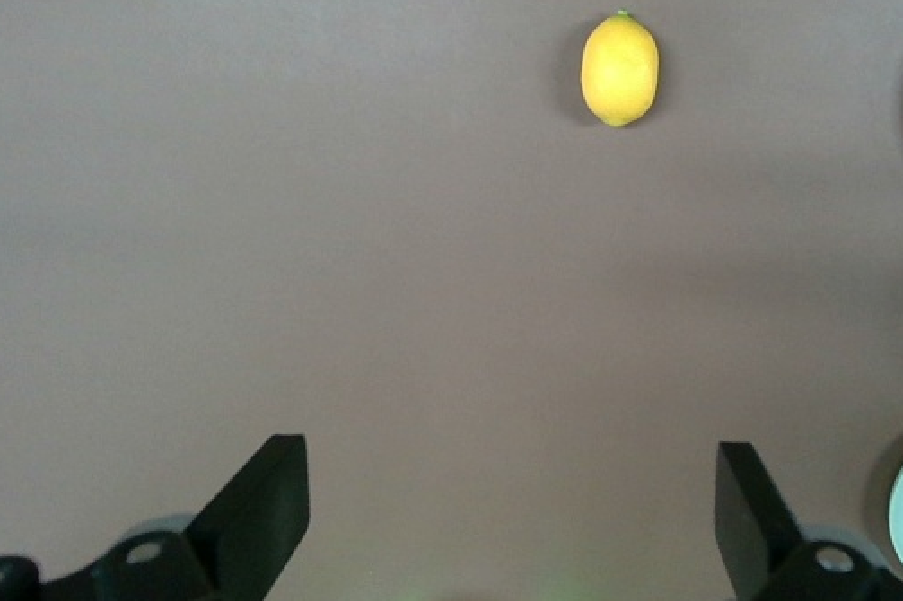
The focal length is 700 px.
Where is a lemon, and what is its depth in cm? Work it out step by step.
Location: (620, 52)
Opposite edges: (614, 126), (625, 12)
Size in the image = sqrt((625 - 614)**2 + (126 - 12)**2) = 115 px
Real size ~ 9.2 cm
Distance from the camera = focal length * real size / size in the image = 700 * 9.2 / 115 = 56.0 cm
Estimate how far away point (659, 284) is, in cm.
64.0
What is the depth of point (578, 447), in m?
0.672
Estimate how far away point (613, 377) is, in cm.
65.8
